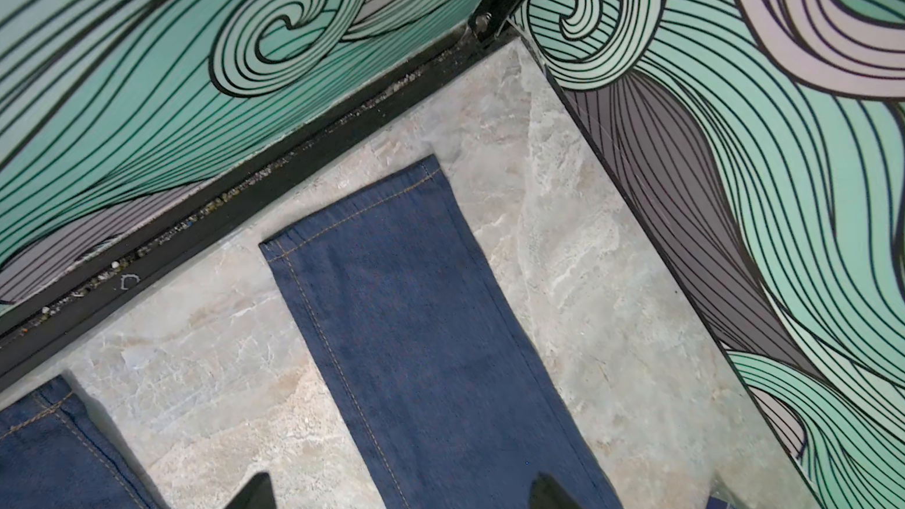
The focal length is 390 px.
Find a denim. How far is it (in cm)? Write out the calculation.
Pixel: (446, 397)
Endpoints: (363, 458), (545, 369)
Apparent size = √((545 - 363)² + (458 - 369)²) = 203 px
Physical size ≈ 17.4 cm
Distance = focal length × physical size / apparent size = 390 × 17.4 / 203 = 33.4 cm
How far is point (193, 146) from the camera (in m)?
0.27
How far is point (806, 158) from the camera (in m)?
0.31
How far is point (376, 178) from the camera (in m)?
0.33
